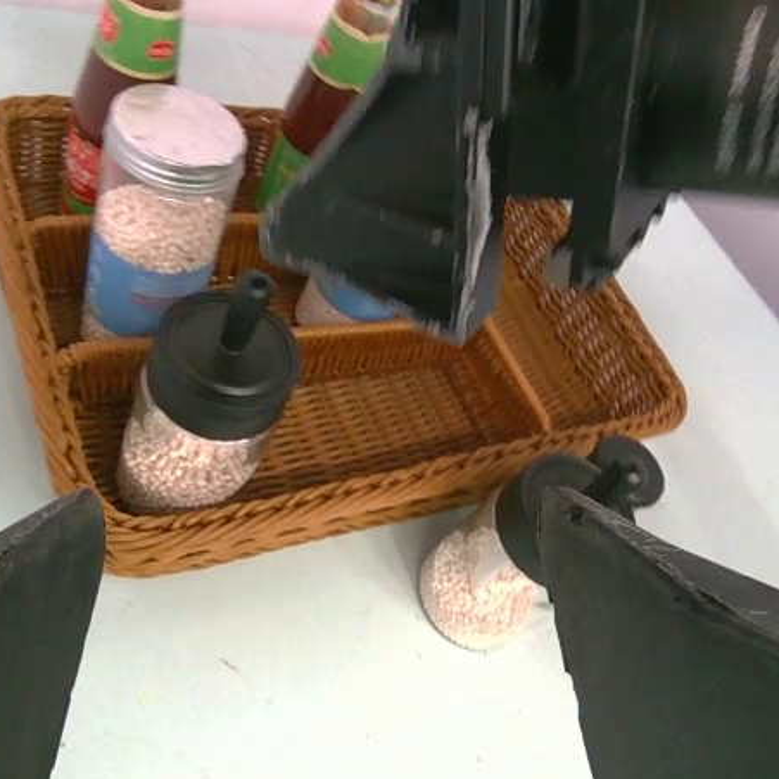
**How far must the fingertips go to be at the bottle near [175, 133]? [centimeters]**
21.7

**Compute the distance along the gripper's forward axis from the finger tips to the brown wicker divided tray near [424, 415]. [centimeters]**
22.3

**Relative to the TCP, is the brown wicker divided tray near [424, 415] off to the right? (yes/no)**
yes

